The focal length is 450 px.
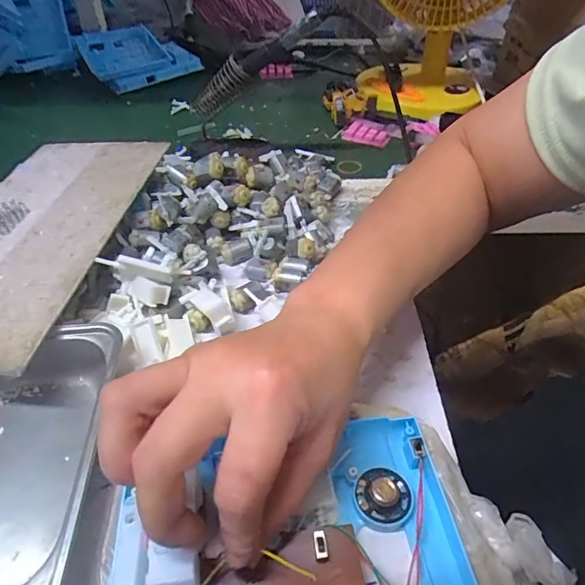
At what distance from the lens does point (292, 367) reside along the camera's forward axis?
0.610 feet

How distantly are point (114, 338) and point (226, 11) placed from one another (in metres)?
0.809

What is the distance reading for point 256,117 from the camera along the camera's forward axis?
66.1cm

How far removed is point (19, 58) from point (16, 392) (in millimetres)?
701

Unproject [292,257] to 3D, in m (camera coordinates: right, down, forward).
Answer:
(0.000, -0.031, 0.402)

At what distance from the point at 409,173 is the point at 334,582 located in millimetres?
271

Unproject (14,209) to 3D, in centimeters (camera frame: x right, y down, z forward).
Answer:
(-24.4, -7.3, 39.6)

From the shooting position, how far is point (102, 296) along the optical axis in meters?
0.388

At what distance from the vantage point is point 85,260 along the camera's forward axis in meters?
0.352

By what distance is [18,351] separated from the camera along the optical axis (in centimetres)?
29.2

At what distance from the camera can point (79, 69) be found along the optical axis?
0.799 metres

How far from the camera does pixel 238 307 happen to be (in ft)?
1.226

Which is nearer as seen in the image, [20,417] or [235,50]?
[20,417]

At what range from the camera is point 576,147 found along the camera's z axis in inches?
10.38

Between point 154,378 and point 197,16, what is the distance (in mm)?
863

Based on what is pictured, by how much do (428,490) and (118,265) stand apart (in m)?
0.268

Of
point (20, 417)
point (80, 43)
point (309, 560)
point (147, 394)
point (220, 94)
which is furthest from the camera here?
point (80, 43)

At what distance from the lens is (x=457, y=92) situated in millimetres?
669

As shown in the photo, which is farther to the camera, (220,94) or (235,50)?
(235,50)

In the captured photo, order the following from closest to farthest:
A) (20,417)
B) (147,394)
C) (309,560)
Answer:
1. (147,394)
2. (309,560)
3. (20,417)

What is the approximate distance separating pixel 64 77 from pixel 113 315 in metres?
0.648

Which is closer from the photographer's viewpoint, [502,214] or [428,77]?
[502,214]

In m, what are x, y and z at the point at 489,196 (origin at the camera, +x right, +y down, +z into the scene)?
(0.145, -0.070, 0.333)
